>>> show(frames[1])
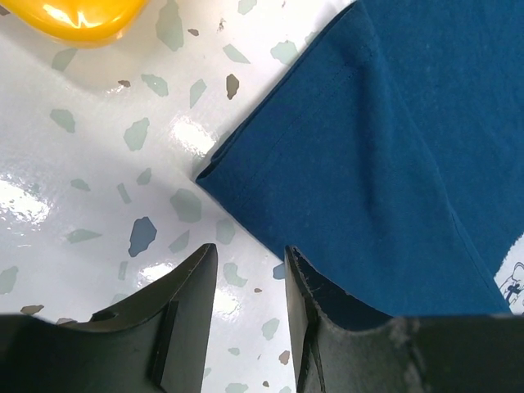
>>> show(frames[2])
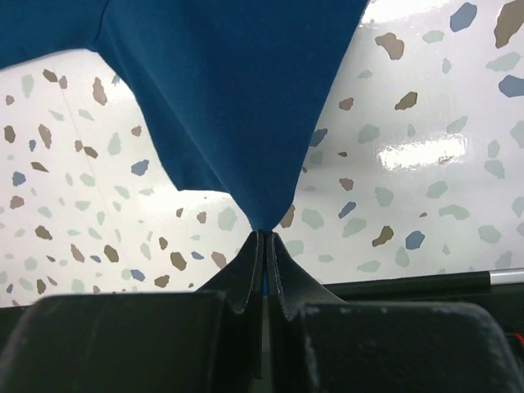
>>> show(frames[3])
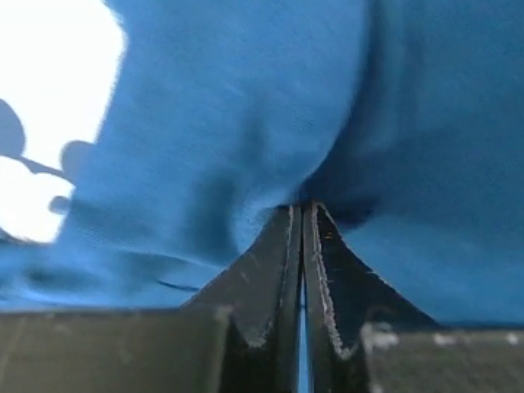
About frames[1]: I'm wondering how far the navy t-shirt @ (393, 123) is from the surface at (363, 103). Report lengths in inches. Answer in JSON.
{"estimate_in": 1.2}

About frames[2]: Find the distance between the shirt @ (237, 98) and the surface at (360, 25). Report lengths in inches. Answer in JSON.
{"estimate_in": 3.6}

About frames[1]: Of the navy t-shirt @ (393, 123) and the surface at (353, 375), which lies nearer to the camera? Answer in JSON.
{"estimate": "surface at (353, 375)"}

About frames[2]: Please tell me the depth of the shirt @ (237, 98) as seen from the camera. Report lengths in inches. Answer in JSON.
{"estimate_in": 8.7}

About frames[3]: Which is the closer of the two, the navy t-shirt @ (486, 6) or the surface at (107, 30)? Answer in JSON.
{"estimate": "navy t-shirt @ (486, 6)"}

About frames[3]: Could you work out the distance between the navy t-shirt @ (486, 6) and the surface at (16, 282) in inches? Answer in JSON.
{"estimate_in": 7.7}

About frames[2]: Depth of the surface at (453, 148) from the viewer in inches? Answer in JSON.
{"estimate_in": 8.3}

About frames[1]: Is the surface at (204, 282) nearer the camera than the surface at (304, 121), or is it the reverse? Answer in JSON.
{"estimate": "surface at (204, 282)"}

